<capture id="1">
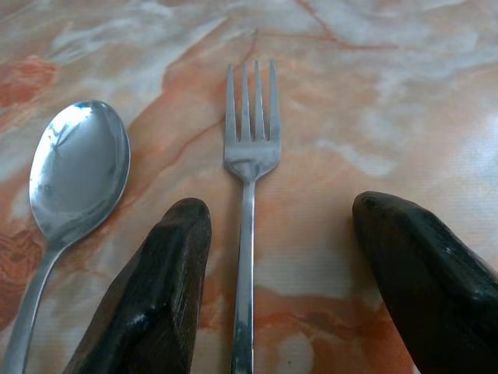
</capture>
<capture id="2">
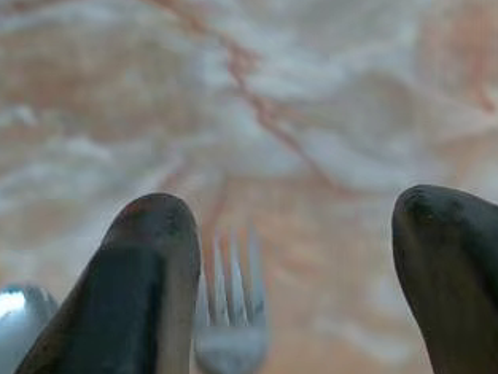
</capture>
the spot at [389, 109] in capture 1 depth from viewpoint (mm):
131
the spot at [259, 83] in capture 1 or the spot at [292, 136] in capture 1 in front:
spot at [292, 136] in capture 1
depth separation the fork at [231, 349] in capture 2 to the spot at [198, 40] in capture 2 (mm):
186
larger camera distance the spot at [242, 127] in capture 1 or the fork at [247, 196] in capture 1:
spot at [242, 127] in capture 1
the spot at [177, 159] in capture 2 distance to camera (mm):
283
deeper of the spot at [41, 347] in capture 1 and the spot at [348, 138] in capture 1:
spot at [348, 138] in capture 1
